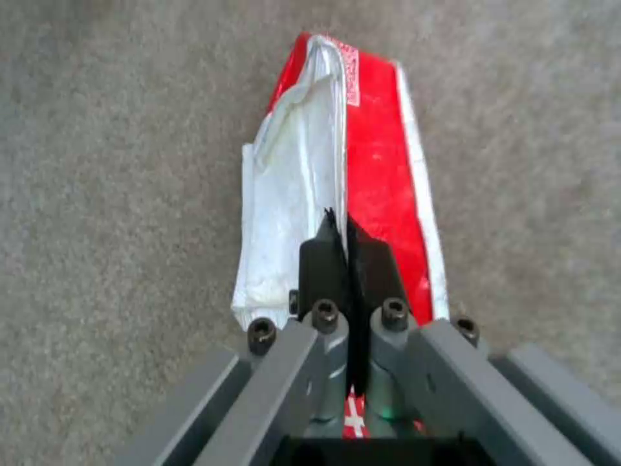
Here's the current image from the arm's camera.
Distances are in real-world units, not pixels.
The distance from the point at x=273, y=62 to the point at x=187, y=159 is 7.0 cm.
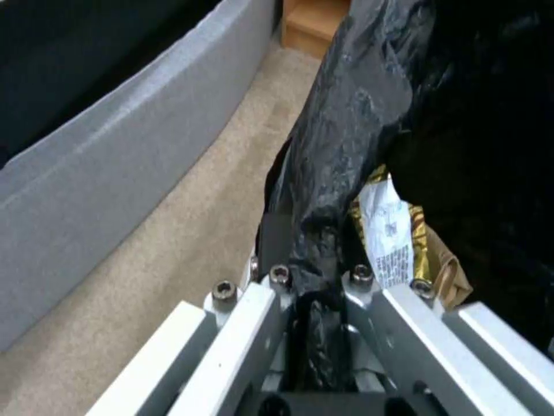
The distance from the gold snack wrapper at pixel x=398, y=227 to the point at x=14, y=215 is 44.5 cm.
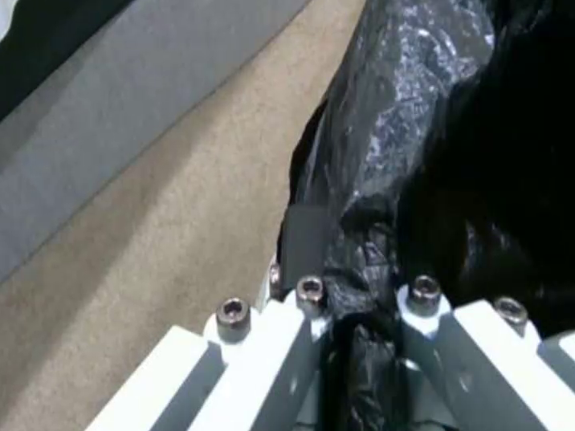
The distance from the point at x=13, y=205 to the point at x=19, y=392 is 15.9 cm.
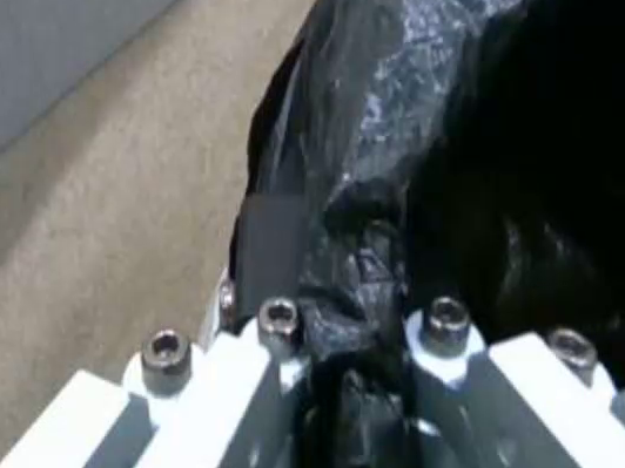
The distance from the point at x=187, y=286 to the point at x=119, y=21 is 25.9 cm.
